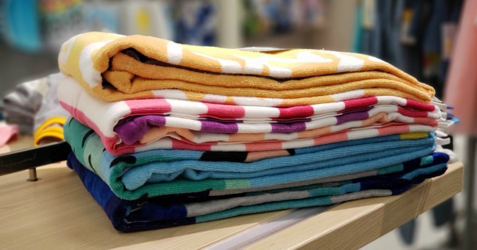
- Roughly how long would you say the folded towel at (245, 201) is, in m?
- 0.350 meters.
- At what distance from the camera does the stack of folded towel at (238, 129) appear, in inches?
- 26.9 inches.
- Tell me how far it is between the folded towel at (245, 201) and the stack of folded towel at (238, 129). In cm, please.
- 7.9 centimeters.
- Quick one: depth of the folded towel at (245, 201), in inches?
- 27.9 inches.
